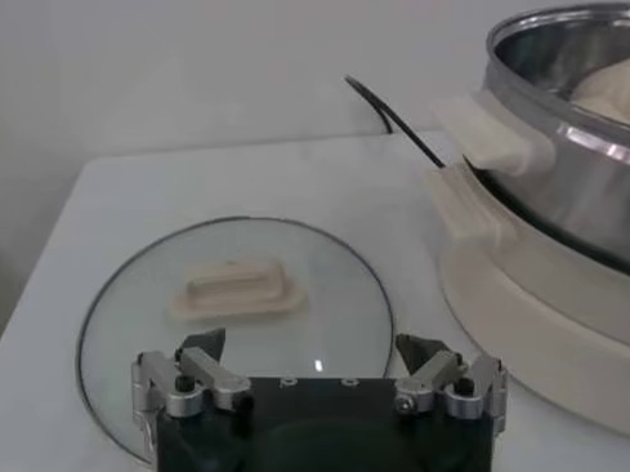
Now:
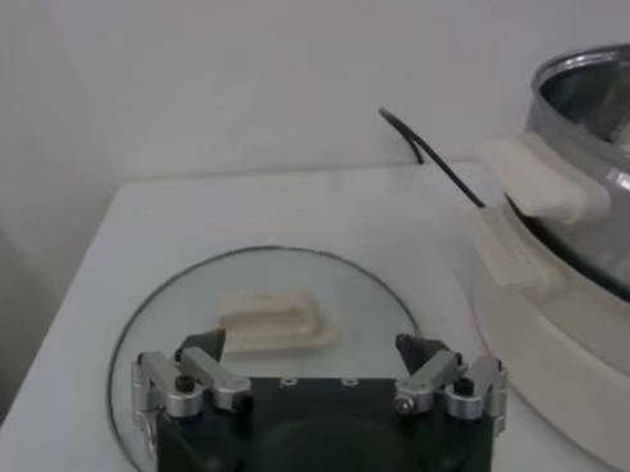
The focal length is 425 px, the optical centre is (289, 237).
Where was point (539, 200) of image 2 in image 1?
[488, 153]
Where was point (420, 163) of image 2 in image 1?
[389, 132]
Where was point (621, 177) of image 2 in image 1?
[570, 131]
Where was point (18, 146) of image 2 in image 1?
out of view
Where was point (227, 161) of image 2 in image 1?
[194, 134]
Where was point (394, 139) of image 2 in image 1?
[363, 109]
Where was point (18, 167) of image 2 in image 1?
out of view
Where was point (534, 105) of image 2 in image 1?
[489, 65]
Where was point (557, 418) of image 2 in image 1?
[513, 367]
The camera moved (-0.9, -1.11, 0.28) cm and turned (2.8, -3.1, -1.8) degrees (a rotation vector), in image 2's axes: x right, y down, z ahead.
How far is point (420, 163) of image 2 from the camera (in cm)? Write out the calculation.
Match in image 1: (389, 132)
Lens distortion: small
With the camera's turn undone = (389, 132) rotated by (-2.8, 3.1, 1.8) degrees = (415, 156)
Shift in y = 156 - 163 = -7 px, too small to triangulate
Depth by eye ≈ 62.7 cm
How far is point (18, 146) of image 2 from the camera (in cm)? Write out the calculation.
Match in image 1: out of view, so can't triangulate
Depth by eye ≈ 57.0 cm
